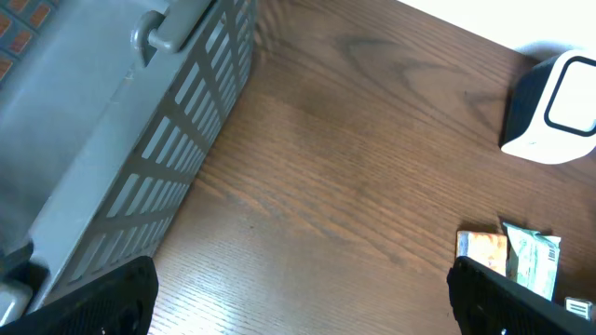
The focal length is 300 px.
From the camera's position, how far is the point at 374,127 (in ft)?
1.316

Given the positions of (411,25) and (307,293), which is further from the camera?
(411,25)

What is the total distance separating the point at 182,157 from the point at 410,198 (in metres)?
0.285

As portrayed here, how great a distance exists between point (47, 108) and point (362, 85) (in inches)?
15.40

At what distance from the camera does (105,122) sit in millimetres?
153

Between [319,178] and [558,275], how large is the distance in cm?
35.5

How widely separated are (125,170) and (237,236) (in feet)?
0.714

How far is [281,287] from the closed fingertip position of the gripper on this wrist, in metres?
0.288

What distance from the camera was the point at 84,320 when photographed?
2.72 inches

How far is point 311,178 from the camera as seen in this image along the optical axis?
0.382 metres

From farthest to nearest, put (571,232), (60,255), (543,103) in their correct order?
1. (571,232)
2. (543,103)
3. (60,255)

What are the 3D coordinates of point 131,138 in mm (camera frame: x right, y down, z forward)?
(-86, -15, 154)

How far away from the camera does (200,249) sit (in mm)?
355

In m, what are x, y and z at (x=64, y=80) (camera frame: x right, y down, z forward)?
(-0.285, -0.107, 0.363)

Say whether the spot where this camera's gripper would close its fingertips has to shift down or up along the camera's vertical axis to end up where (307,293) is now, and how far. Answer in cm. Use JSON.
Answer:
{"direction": "down", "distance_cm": 11.7}

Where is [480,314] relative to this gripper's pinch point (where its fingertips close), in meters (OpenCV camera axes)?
(0.047, 0.004, -0.019)

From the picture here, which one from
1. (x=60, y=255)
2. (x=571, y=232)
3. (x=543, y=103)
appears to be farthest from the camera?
(x=571, y=232)

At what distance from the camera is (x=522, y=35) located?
16.31 inches

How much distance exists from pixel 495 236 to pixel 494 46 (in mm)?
277

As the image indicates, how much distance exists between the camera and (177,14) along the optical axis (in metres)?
0.163

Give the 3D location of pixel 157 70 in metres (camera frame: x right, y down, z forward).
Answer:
(-0.076, -0.053, 0.161)

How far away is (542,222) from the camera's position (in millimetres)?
414

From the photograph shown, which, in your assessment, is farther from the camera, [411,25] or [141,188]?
[411,25]

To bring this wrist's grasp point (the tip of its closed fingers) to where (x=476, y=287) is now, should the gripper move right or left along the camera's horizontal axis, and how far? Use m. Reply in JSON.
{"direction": "right", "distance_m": 0.047}

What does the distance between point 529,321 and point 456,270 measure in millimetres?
28

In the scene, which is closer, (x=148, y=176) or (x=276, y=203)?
(x=148, y=176)

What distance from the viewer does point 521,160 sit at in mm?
421
